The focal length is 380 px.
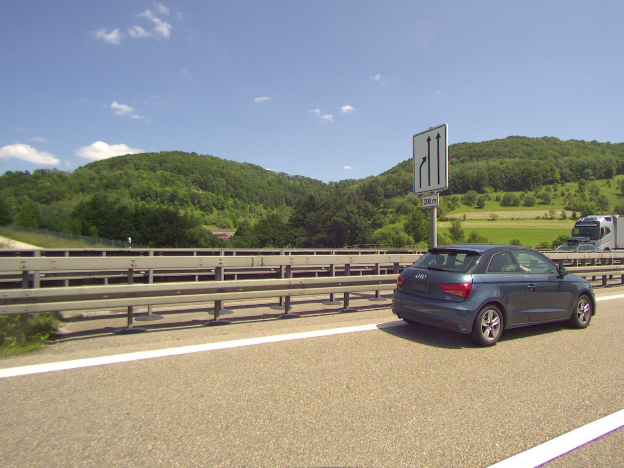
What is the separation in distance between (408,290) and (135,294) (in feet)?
13.2

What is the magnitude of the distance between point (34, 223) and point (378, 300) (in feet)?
262

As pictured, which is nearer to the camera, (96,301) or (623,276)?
(96,301)

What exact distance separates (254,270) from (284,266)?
50.1 inches

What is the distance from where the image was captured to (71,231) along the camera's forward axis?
8028 cm

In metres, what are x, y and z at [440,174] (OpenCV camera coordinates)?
(3.27, -1.45, 9.53)

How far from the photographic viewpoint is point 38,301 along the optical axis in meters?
5.46

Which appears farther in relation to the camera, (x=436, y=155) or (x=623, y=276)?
(x=623, y=276)

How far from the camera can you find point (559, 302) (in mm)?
6171

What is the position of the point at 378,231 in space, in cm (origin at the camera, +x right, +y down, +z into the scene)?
(1376, -55, 7793)

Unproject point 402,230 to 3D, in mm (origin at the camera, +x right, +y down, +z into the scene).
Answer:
(18072, -605, 75148)

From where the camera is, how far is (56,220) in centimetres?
7494

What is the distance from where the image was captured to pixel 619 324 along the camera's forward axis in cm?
642

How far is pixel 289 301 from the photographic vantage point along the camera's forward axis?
882 cm

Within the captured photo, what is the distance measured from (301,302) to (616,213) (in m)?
39.4

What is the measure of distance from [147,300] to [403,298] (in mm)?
3821

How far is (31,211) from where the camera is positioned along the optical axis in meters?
68.8

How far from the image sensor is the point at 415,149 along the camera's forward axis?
33.5 feet

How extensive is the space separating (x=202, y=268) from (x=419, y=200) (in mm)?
5783

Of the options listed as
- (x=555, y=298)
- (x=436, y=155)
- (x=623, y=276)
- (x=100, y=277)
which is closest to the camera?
(x=555, y=298)

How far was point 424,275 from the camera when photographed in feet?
16.7

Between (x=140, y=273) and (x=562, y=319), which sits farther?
(x=140, y=273)

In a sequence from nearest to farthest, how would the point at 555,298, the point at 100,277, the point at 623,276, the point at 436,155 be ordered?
1. the point at 555,298
2. the point at 100,277
3. the point at 436,155
4. the point at 623,276
